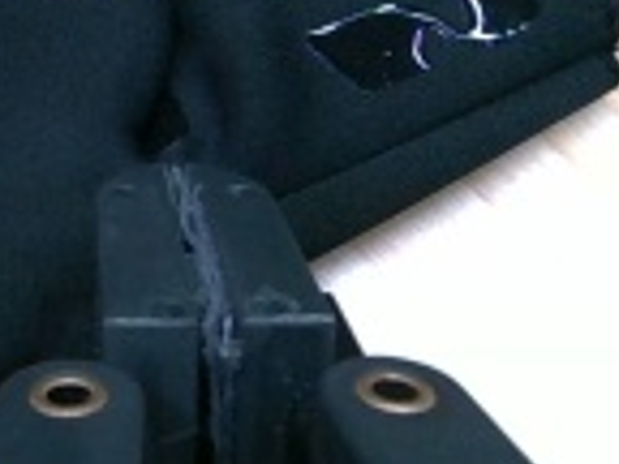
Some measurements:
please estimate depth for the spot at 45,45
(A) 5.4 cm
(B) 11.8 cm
(B)
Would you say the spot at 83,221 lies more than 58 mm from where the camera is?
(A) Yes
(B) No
(A)
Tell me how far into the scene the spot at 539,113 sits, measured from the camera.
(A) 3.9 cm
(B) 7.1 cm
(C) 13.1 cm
(C)
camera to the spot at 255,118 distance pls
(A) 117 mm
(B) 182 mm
(A)
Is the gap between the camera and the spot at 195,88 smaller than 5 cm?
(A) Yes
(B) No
(B)
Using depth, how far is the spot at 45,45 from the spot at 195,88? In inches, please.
0.8 in
